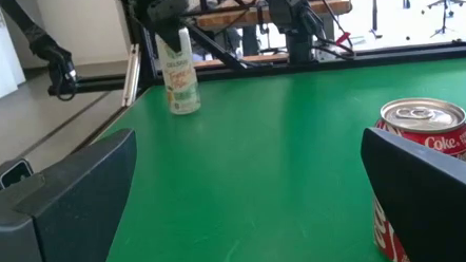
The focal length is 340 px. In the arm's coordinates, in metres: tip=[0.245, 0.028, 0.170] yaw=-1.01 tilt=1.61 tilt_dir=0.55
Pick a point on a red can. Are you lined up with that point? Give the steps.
Red can: pixel (448, 142)
Spot straight below the gripper: below the picture
Error right in the picture ~ 0.117 m
Error up in the picture ~ 0.087 m
Picture right, in the arm's axes = (cos(yaw), sin(yaw)) = (cos(-1.01), sin(-1.01)) = (0.532, -0.847)
Picture up, in the arm's axes = (-sin(yaw), cos(yaw)) = (0.847, 0.532)
Move = error right * picture right + error up * picture up = 0.117 * (0.532, -0.847) + 0.087 * (0.847, 0.532) = (0.136, -0.053) m
New position = tip + move = (0.245, 0.028) + (0.136, -0.053) = (0.381, -0.025) m
Length of the move = sqrt(0.136**2 + (-0.053)**2) = 0.146 m
Lined up (within 0.02 m)? 0.146 >= 0.02, so no
